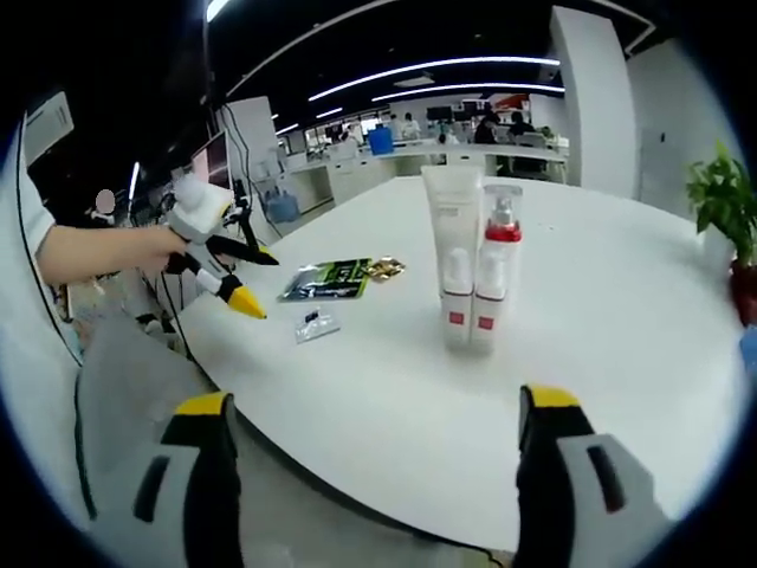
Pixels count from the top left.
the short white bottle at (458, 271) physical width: 1.1 inches
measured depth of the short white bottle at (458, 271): 8.4 inches
